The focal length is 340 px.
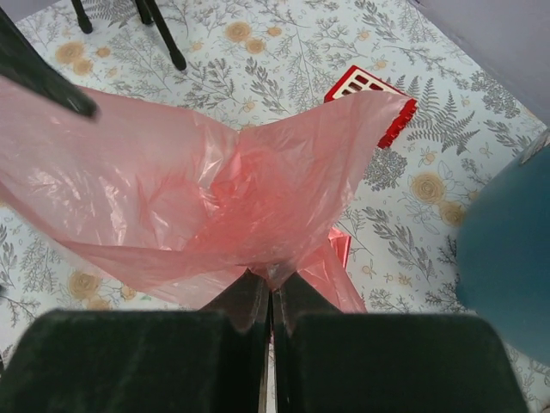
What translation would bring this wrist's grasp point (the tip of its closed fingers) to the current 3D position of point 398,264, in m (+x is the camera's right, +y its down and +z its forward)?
(0.141, 0.042, 0.233)

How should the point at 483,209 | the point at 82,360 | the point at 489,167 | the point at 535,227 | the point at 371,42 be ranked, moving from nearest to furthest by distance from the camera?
the point at 82,360 < the point at 535,227 < the point at 483,209 < the point at 489,167 < the point at 371,42

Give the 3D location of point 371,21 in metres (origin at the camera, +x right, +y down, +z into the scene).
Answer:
(0.145, -0.282, 0.502)

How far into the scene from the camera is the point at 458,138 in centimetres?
42.9

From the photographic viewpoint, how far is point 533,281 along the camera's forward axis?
0.233 metres

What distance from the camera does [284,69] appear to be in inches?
19.00

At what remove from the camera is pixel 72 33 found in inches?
21.03

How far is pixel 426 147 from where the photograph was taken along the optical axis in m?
0.428

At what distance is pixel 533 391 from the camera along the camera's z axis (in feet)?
1.091

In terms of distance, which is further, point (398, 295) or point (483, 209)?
point (398, 295)

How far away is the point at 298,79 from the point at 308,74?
1.6 centimetres

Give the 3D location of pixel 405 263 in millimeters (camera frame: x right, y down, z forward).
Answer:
(147, 61, 382)

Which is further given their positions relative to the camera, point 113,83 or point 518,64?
point 113,83

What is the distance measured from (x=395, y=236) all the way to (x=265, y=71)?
0.291m

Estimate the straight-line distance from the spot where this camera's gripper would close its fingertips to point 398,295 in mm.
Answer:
271

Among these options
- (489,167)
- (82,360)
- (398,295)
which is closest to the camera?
(82,360)

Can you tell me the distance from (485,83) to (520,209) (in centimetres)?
29.8

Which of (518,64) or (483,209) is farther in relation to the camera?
(518,64)

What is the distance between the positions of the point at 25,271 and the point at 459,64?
630mm

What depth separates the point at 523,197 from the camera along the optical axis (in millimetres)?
234

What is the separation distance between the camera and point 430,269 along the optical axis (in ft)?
1.239

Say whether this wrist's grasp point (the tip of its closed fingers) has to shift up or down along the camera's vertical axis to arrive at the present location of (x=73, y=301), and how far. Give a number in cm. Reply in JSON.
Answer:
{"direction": "down", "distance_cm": 8.8}

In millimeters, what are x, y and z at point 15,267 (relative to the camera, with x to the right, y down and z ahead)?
(-319, 70, 411)

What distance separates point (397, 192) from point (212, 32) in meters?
0.366

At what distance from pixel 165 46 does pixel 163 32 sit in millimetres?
69

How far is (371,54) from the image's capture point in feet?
1.579

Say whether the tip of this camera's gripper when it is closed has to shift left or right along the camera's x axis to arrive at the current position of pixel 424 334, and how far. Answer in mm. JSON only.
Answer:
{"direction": "right", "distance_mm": 16}
